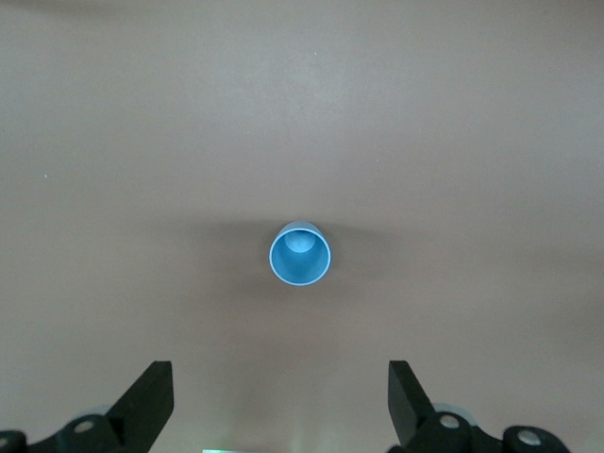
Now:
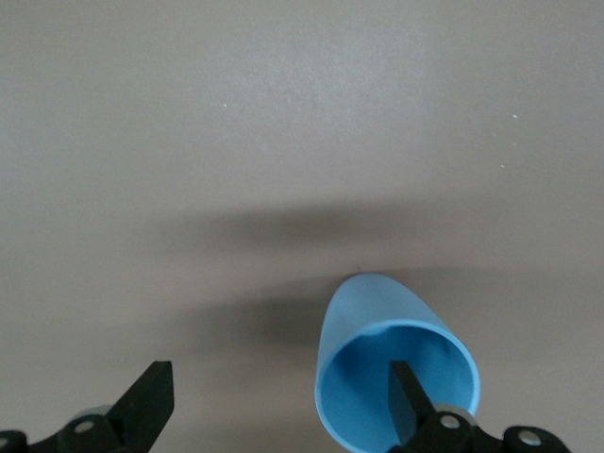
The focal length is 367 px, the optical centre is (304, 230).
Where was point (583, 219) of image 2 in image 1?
[405, 203]
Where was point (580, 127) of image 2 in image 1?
[406, 161]
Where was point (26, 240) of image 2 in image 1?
[136, 171]
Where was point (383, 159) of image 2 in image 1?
[316, 160]
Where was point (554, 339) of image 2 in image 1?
[388, 261]
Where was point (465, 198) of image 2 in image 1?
[352, 185]
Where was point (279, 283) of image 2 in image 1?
[259, 212]
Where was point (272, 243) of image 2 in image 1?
[258, 192]
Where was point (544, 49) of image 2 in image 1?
[392, 124]
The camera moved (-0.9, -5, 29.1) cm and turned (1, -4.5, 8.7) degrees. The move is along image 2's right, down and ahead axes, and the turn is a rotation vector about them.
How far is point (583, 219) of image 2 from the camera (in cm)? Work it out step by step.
Match in image 1: (405, 203)
Lens distortion: small
With the camera's turn undone = (405, 203) rotated by (-1, 4.5, -8.7) degrees = (432, 191)
Disparity in x = 432 − 583 = -151 px
Pixels from centre = 432 − 304 = 128 px
Depth = (focal length × move right − pixels from centre × move ahead) ÷ disparity = (367 × (-0.9) − 128 × 29.1) ÷ (-151) = (-330.3 − 3724.8) ÷ (-151) = -4055.1 ÷ (-151) = 26.9 cm
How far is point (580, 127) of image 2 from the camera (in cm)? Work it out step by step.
Match in image 1: (406, 161)
Lens distortion: small
With the camera's turn undone = (406, 161) rotated by (-1, 4.5, -8.7) degrees = (426, 149)
Disparity in x = 426 − 580 = -154 px
Pixels from centre = 426 − 304 = 122 px
Depth = (focal length × move right − pixels from centre × move ahead) ÷ disparity = (367 × (-0.9) − 122 × 29.1) ÷ (-154) = (-330.3 − 3550.2) ÷ (-154) = -3880.5 ÷ (-154) = 25.2 cm
